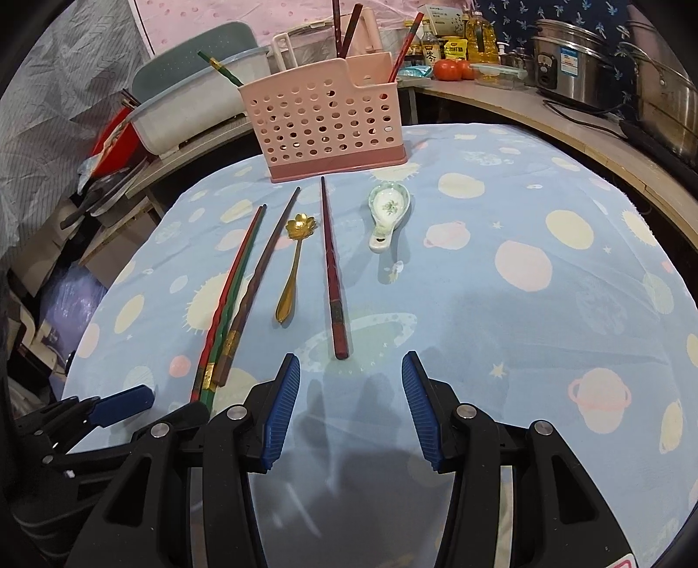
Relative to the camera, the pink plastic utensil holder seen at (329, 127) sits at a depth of 27.3 cm.
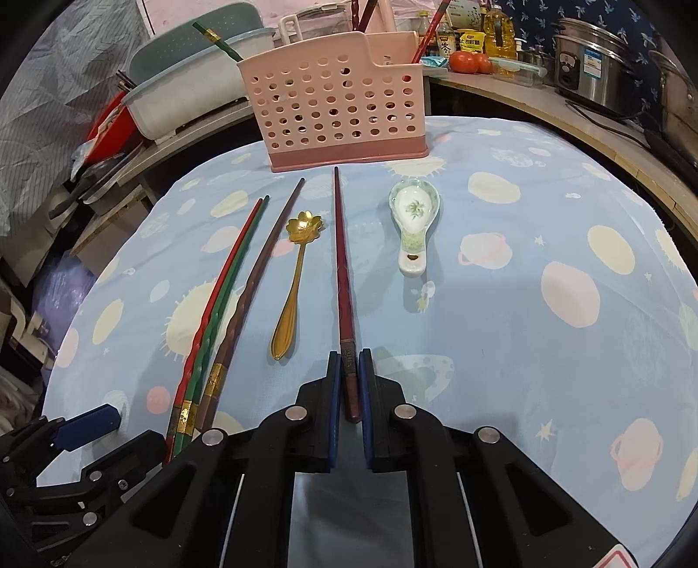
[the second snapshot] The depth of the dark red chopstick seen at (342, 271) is 16.4 cm.
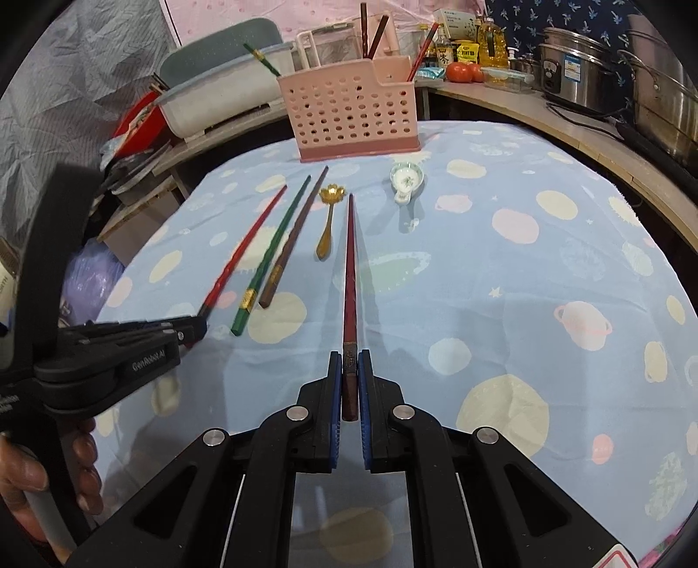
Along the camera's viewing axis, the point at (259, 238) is 26.0 cm out.
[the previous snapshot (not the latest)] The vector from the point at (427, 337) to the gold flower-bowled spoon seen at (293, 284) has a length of 8.8 cm.
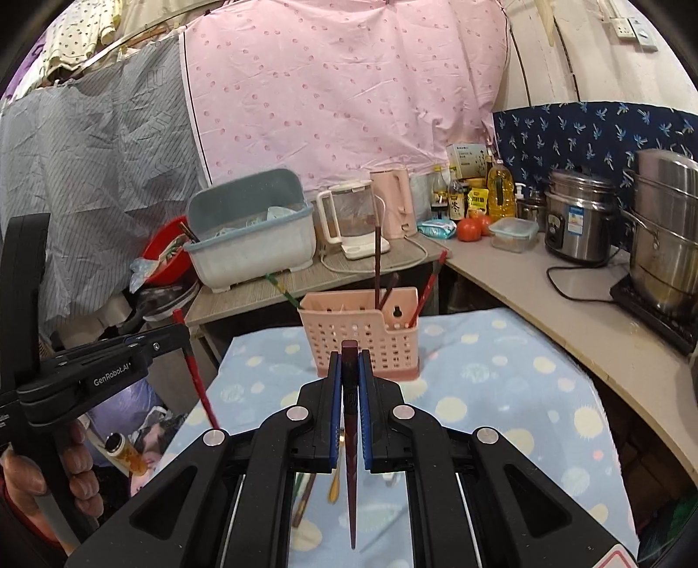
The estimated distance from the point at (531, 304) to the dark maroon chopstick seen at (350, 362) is 54.8 cm.
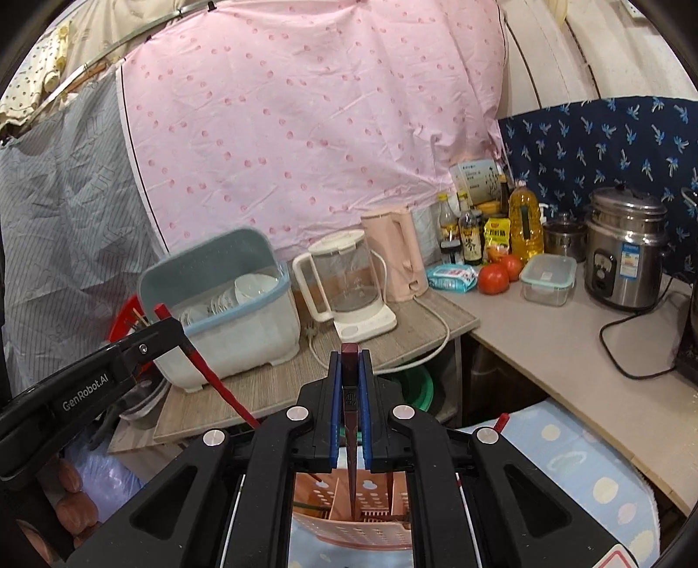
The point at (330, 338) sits 65.3 cm from the camera.
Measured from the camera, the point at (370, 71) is 66.4 cm away.
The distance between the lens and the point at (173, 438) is 44.7 cm.
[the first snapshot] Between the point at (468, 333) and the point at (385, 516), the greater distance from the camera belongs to the point at (468, 333).
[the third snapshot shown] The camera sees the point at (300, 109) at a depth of 31.5 cm.
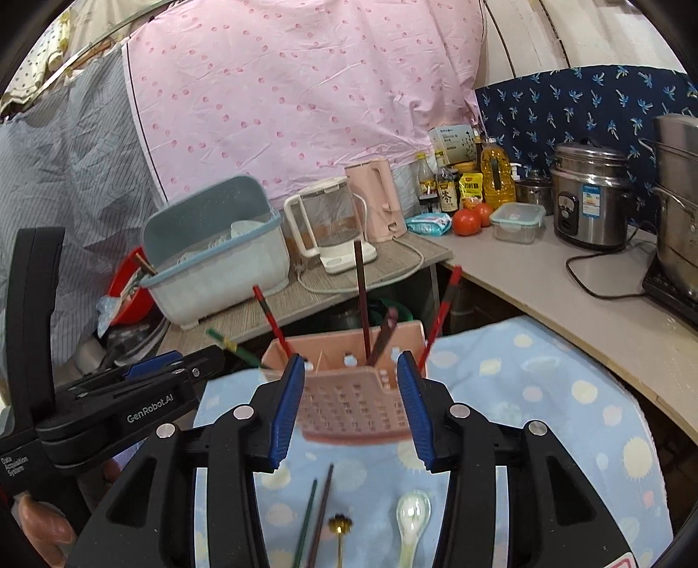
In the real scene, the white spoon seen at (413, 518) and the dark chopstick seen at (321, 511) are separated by 10.9 cm, point to point.
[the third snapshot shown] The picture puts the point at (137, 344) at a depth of 8.6 cm.
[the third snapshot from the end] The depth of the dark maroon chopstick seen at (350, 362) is 11.5 cm.
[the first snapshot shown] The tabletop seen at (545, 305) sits 14.3 cm from the camera.
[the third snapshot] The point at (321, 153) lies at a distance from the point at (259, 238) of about 19.5 cm.
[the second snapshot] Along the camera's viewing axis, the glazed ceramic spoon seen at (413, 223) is 17.8 cm out.
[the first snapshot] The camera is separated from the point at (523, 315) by 14.4 cm.
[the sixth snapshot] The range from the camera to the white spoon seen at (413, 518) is 21.2 cm.
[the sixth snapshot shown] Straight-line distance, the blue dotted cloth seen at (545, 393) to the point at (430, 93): 106.9 cm.
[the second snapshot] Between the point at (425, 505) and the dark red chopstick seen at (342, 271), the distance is 13.6 cm.
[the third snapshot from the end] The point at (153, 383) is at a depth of 77.4 cm.
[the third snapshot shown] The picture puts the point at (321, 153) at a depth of 36.7 cm.
